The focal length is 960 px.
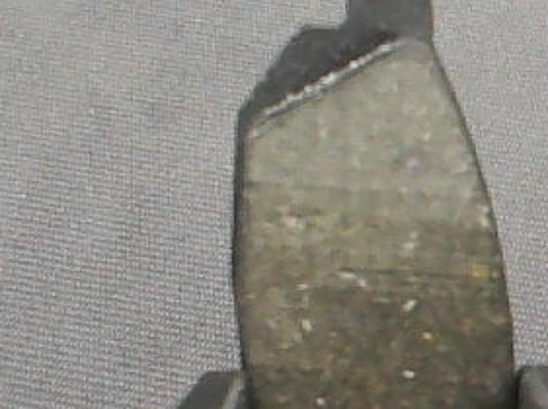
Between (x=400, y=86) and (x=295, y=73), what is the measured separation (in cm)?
1.4

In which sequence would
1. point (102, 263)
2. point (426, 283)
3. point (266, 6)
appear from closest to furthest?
point (426, 283)
point (102, 263)
point (266, 6)

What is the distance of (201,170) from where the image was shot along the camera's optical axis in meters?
0.34

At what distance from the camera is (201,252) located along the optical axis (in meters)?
0.32

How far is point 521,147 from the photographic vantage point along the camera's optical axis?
1.078ft

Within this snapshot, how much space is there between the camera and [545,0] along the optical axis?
0.36m

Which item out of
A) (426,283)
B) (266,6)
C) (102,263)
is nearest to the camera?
(426,283)

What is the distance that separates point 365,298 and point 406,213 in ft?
0.04

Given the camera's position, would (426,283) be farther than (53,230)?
No

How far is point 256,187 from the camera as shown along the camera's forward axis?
0.12 metres

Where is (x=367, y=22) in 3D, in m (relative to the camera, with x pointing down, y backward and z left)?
(-0.023, -0.119, -0.012)

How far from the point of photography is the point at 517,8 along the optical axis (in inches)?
14.19

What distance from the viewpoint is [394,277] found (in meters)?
0.12

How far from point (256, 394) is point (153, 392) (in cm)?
18.4

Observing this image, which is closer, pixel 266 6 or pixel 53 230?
pixel 53 230

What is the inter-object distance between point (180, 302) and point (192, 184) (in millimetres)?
45

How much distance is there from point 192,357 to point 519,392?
0.20 m

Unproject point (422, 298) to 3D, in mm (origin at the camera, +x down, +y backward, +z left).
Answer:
(11, -115, -18)

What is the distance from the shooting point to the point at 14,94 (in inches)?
14.26

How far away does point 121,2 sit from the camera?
0.38 m

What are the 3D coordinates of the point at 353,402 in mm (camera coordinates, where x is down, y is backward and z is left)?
(24, -118, -10)

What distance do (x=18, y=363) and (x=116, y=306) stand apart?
0.108 ft
